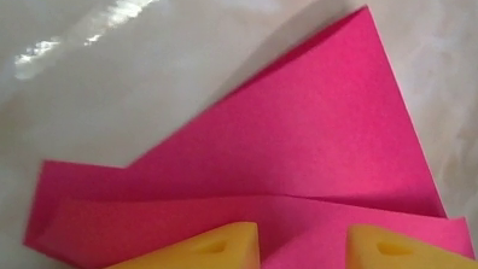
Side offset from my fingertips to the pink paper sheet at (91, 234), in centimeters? 3.5 cm to the left.
